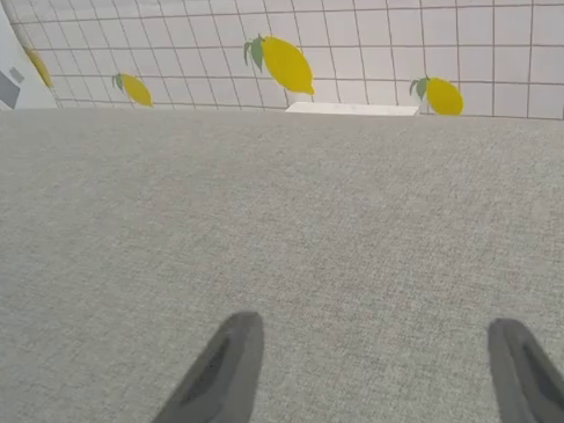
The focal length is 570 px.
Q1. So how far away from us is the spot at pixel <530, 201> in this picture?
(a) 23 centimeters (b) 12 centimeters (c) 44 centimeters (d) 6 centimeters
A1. (a) 23 centimeters

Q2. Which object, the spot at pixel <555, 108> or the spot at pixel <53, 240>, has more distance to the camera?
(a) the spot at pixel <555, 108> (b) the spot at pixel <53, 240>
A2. (a) the spot at pixel <555, 108>

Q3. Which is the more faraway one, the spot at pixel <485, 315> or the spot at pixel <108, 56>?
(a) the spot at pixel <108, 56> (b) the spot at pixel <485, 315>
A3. (a) the spot at pixel <108, 56>

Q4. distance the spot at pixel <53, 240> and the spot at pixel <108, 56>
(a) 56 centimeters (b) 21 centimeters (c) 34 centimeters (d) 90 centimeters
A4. (d) 90 centimeters

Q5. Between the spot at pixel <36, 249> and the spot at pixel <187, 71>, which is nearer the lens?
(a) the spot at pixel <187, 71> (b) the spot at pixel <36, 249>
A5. (b) the spot at pixel <36, 249>

